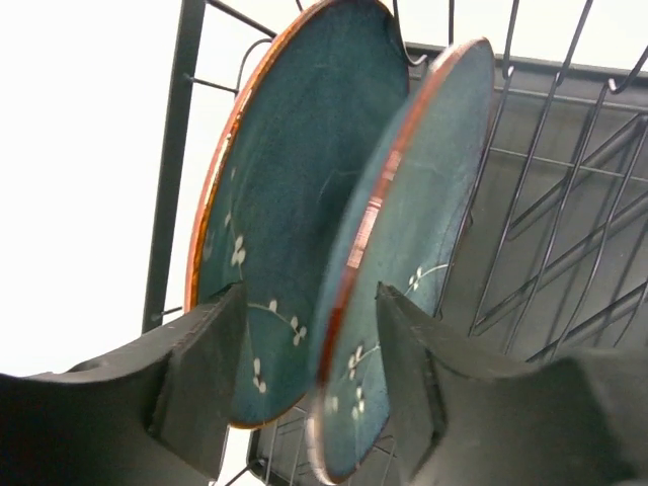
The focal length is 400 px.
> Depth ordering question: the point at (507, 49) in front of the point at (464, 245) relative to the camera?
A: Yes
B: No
A: Yes
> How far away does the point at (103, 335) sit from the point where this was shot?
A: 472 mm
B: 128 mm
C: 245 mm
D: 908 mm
A: 472 mm
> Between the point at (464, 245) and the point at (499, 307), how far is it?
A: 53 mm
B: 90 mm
A: 53 mm
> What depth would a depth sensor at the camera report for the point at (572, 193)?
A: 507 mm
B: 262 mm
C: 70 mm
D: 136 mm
B: 262 mm
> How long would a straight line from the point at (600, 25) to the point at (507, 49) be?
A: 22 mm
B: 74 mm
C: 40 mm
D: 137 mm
B: 74 mm
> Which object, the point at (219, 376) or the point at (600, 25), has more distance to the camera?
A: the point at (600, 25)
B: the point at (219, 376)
A: the point at (600, 25)
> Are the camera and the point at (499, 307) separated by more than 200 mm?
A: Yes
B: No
A: Yes
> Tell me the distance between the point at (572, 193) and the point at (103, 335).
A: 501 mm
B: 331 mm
A: 501 mm
